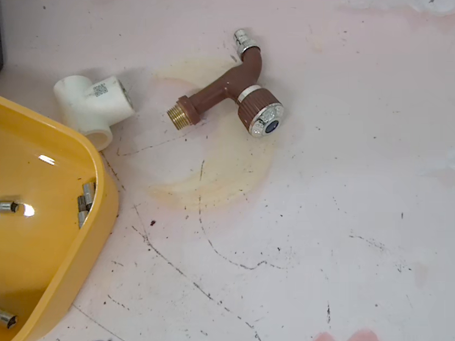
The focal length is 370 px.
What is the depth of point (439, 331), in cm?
30.5
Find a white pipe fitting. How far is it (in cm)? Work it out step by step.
Location: (94, 105)
Opposite edges: (62, 78), (118, 122)
Size in the image = sqrt((118 - 62)**2 + (122 - 78)**2) = 71 px
True size ~ 6.0 cm
Distance = focal length * true size / size in the image = 370 * 6.0 / 71 = 31.3 cm
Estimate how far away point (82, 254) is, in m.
0.268
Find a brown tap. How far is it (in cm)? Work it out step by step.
Location: (237, 84)
Opposite edges: (213, 82), (272, 131)
Size in the image = sqrt((272 - 213)**2 + (131 - 82)**2) = 77 px
True size ~ 7.1 cm
Distance = focal length * true size / size in the image = 370 * 7.1 / 77 = 34.1 cm
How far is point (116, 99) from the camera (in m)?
0.326
